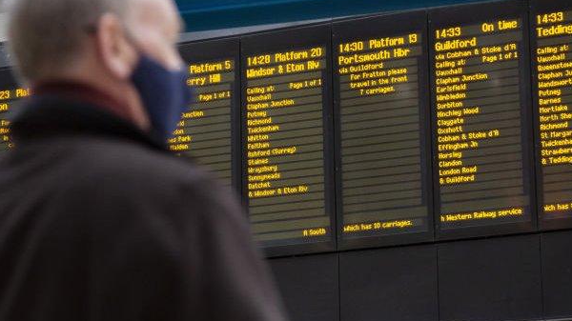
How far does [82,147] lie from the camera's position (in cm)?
247

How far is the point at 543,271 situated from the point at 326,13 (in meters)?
7.87

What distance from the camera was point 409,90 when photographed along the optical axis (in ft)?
59.4

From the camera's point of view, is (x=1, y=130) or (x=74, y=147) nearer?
(x=74, y=147)

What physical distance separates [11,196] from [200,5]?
7395mm

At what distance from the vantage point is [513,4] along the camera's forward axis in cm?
1792

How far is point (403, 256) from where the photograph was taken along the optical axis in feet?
59.0

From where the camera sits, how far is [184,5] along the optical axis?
388 inches

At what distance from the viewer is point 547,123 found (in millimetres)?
17377

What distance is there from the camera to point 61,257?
2358mm

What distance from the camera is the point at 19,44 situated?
2.63m

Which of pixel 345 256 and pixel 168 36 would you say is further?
pixel 345 256

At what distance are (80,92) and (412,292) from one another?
50.7 feet

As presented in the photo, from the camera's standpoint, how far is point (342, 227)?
18134mm

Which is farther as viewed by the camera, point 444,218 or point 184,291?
point 444,218

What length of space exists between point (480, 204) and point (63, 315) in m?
15.3

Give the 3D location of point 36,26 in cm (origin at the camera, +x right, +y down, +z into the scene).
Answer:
(-24, -13, 259)

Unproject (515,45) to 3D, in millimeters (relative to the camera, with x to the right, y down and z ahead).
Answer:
(1518, -764, 17759)

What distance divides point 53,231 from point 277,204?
16123 millimetres

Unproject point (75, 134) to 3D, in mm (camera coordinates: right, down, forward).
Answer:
(-198, -24, 2538)

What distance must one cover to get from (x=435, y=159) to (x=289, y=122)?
130 centimetres

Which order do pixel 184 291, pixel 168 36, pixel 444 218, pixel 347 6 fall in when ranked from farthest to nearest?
pixel 444 218, pixel 347 6, pixel 168 36, pixel 184 291

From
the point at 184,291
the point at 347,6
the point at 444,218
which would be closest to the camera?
the point at 184,291
